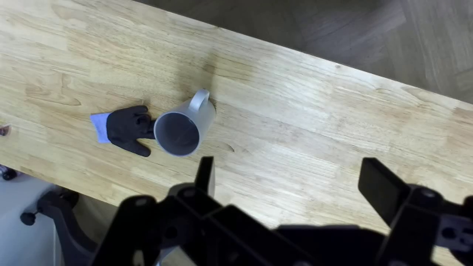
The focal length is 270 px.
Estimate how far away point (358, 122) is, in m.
0.522
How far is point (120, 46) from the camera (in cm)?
55.5
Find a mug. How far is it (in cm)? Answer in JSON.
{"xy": [183, 124], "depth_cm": 55.9}
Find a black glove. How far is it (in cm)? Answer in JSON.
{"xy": [130, 124], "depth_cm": 60.1}
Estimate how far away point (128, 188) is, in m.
0.702
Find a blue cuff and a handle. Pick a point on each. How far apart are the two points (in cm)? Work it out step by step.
Blue cuff: at (97, 118), depth ≈ 62.8 cm
Handle: at (199, 100), depth ≈ 45.6 cm
Gap across the image ≈ 26.1 cm
Depth gap = 62.8 - 45.6 = 17.2 cm
Distance = sqrt(gap across the image^2 + depth gap^2) = sqrt(26.1^2 + 17.2^2) = 31.3 cm
